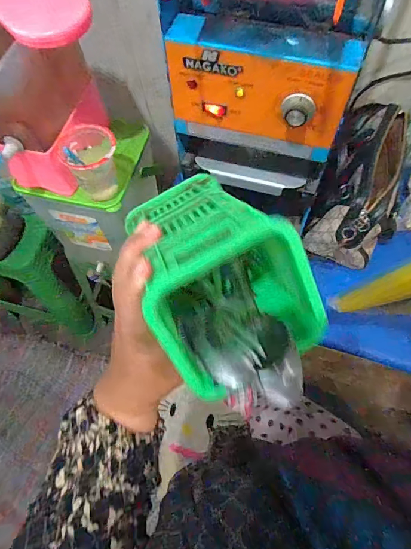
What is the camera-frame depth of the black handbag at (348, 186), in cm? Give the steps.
Opposite edges: (394, 103), (338, 264)
True size parallel to the image plane ≈ 27.8 cm
Size in the image = √((394 − 338)² + (264 − 103)²) = 170 px
Focal length ≈ 370 px
Depth = focal length × true size / size in the image = 370 × 27.8 / 170 = 60.5 cm
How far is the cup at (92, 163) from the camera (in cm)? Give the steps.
Opposite edges: (95, 125), (95, 201)
True size parallel to the image plane ≈ 12.6 cm
Size in the image = 201 − 125 = 76 px
Depth = focal length × true size / size in the image = 370 × 12.6 / 76 = 61.3 cm
